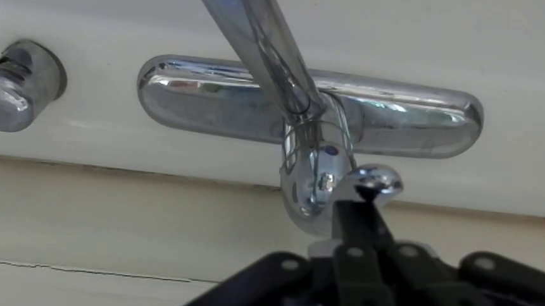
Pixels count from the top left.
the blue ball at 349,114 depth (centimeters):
No blue ball visible.
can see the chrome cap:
Y.
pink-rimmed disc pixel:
No pink-rimmed disc visible.
